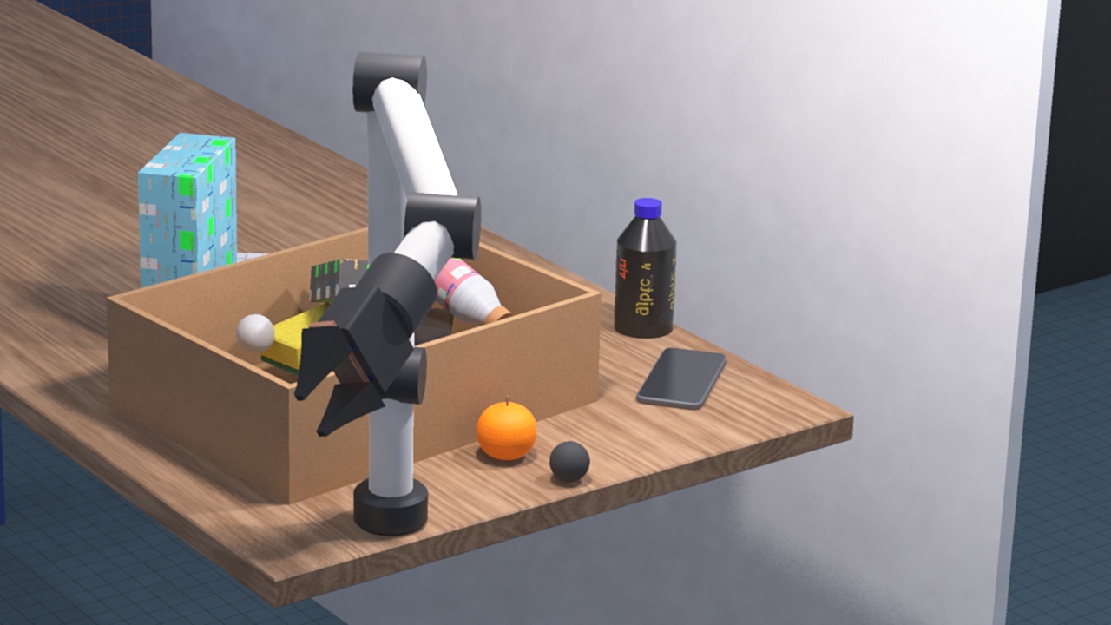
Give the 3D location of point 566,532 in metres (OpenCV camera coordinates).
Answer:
(0.014, 0.290, 4.031)

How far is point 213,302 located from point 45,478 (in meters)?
1.942

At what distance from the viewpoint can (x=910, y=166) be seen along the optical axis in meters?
3.331

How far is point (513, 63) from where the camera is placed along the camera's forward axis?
3.914 metres

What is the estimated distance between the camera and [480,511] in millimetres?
2906

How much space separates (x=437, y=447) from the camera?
9.914 ft

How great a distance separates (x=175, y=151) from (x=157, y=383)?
1.038 ft

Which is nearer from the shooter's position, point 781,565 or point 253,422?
point 253,422

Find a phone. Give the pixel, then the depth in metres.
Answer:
[681,378], 3.201 metres

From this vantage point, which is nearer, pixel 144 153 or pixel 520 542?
pixel 144 153

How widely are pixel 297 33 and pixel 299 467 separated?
1542 millimetres

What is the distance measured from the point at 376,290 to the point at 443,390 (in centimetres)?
55.5

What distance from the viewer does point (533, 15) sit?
151.83 inches

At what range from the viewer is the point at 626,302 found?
3.317 meters

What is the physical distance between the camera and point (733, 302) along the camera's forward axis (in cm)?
363.7

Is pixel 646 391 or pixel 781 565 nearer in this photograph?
pixel 646 391

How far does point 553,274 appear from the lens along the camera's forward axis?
316.2 centimetres

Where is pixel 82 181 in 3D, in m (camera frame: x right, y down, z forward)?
(-0.582, -0.161, 3.757)
